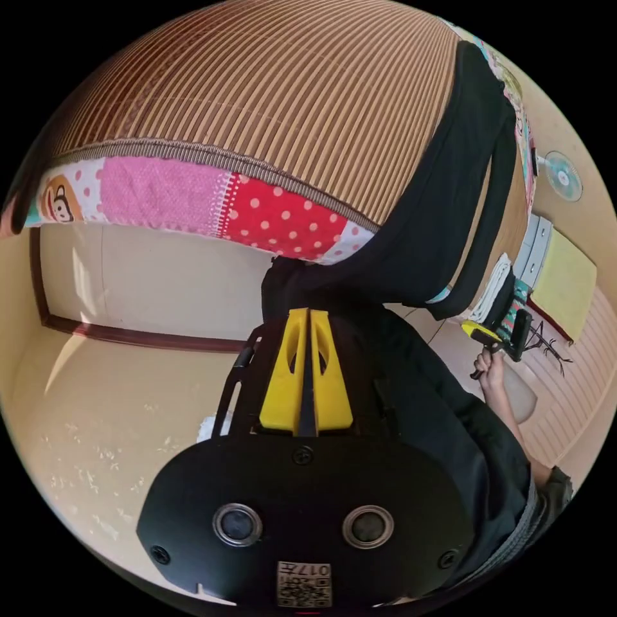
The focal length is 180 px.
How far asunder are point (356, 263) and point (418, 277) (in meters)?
0.112

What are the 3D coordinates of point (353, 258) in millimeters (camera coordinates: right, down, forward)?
(48, -64, 199)

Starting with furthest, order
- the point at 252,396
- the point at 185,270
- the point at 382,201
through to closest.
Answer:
the point at 185,270, the point at 382,201, the point at 252,396

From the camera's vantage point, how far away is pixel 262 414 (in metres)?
0.062

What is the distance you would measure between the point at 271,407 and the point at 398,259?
0.218 metres

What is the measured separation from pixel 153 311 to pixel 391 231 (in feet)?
2.703

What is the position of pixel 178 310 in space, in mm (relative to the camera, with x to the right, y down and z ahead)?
(-536, -18, 612)

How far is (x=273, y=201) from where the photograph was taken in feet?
0.437

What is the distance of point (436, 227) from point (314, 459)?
0.890 ft

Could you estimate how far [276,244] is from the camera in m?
0.173

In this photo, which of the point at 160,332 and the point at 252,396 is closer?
the point at 252,396

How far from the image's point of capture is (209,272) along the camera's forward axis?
592mm

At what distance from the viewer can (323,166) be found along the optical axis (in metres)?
0.123

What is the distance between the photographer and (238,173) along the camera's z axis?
0.107m

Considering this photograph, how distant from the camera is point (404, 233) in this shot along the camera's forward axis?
0.180 metres

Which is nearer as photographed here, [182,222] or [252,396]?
[252,396]

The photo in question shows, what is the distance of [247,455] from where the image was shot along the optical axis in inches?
1.73

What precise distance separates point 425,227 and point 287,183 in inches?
6.79

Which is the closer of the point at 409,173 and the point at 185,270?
the point at 409,173

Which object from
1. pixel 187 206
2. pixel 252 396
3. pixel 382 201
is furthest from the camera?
pixel 382 201

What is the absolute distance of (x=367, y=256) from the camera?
0.191 m

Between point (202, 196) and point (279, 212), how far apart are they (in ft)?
0.226

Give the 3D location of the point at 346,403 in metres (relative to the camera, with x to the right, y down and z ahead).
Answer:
(0.014, 0.036, 0.067)
